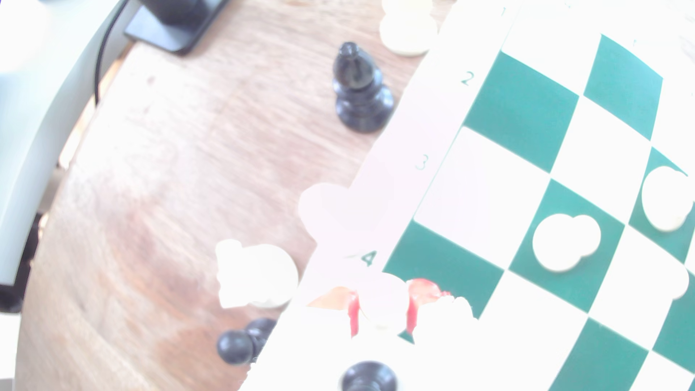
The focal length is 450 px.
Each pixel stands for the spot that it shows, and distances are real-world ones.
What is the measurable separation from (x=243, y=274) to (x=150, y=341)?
0.072m

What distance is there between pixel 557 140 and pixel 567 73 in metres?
0.030

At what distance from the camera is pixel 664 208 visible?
13.3 centimetres

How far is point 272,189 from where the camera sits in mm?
161

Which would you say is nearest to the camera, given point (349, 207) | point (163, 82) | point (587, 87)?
point (349, 207)

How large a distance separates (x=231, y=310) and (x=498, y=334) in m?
0.096

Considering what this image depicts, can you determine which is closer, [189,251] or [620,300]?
[620,300]

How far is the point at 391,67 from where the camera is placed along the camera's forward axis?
0.164 meters

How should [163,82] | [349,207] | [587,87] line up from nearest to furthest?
[349,207], [587,87], [163,82]

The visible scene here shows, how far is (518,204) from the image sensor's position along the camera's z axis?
0.490 feet

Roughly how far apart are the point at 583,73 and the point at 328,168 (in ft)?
0.360

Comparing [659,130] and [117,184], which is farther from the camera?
[117,184]

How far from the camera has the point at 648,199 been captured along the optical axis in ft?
0.460

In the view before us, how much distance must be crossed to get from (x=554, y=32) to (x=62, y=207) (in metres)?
0.241

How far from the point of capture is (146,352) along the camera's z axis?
155 mm

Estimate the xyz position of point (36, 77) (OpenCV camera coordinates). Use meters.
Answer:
(-0.219, -0.085, 0.201)

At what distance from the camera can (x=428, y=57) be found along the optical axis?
163 millimetres

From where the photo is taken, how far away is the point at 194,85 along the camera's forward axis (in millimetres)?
173

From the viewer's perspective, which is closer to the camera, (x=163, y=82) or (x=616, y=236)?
(x=616, y=236)

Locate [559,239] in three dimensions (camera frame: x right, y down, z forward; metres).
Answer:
(0.065, 0.012, 0.138)

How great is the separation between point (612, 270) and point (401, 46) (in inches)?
4.61

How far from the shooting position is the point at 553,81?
0.156 meters

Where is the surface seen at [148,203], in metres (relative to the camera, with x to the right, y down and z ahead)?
(-0.090, -0.001, 0.166)
